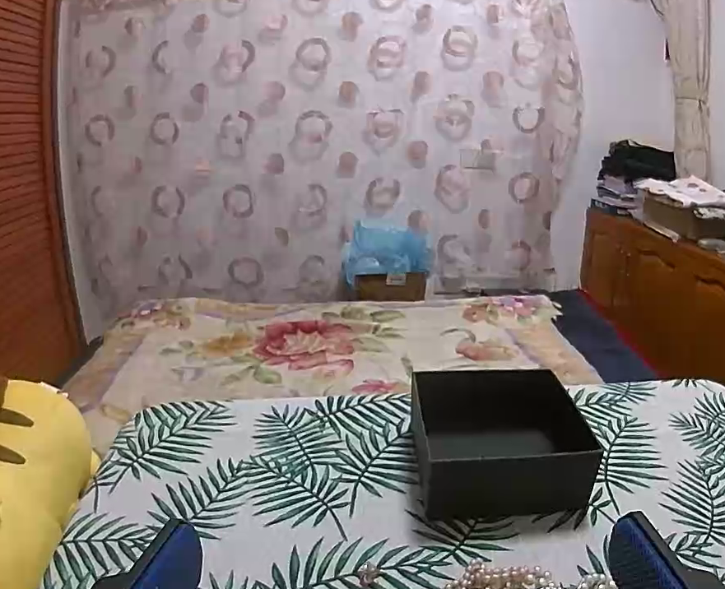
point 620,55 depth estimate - 207.6cm
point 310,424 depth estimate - 45.7cm
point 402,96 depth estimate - 211.1cm
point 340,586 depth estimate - 28.1cm
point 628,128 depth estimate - 218.6cm
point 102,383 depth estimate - 100.4cm
